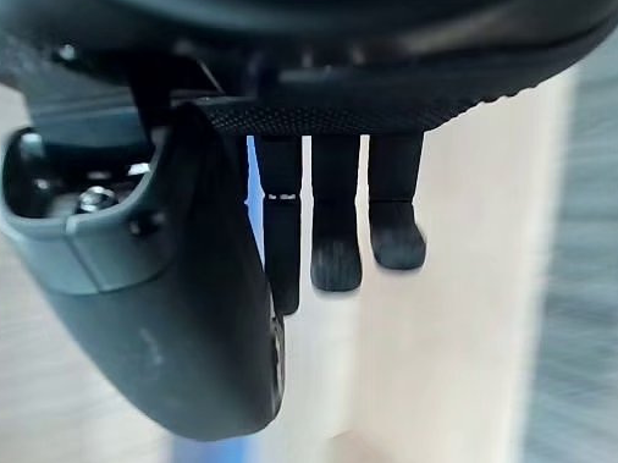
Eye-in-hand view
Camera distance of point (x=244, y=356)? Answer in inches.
around 3.0 in

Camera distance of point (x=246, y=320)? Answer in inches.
around 2.9 in

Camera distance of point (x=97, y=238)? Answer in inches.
around 2.0 in

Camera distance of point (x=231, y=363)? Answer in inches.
around 2.9 in

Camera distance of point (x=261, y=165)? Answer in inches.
around 4.9 in

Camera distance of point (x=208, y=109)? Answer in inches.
around 2.9 in

